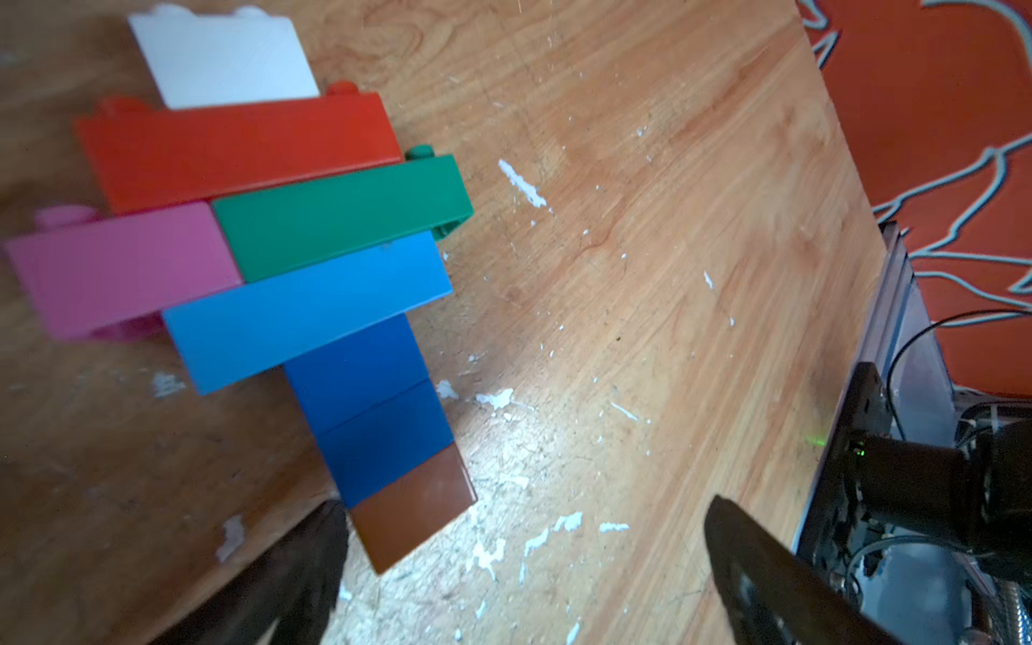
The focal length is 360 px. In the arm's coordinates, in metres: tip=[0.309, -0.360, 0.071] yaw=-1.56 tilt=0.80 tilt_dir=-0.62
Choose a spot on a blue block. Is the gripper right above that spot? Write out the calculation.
Blue block: at (314, 266)
Spot straight below the gripper: (481, 489)
Gap right in the image ≈ -0.051 m
Gap up in the image ≈ 0.061 m
Image right, in the arm's axes = (cos(yaw), sin(yaw)) = (cos(-1.56), sin(-1.56)) = (0.011, -1.000)
Image up, in the arm's axes = (-sin(yaw), cos(yaw)) = (1.000, 0.011)
Move = gap right × image right + gap up × image up = -0.051 × (0.011, -1.000) + 0.061 × (1.000, 0.011) = (0.060, 0.052) m
Goal = tip + move = (0.309, -0.360) + (0.060, 0.052) = (0.369, -0.308) m
Length of the move = √(0.060² + 0.052²) = 0.079 m
Lined up (within 0.02 m)? 0.079 ≥ 0.02, so no
